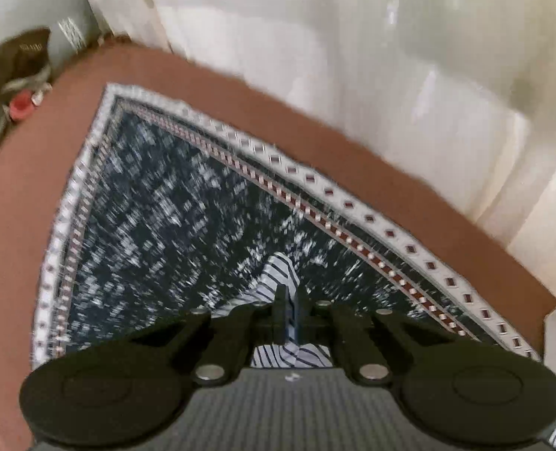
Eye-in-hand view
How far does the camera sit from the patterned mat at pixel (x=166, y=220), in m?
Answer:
0.196
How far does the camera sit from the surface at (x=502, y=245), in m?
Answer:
0.163
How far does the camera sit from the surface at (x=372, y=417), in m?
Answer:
0.042
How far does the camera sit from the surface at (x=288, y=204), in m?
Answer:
0.196
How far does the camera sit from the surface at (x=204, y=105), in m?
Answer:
0.263
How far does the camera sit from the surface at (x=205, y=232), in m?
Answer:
0.189
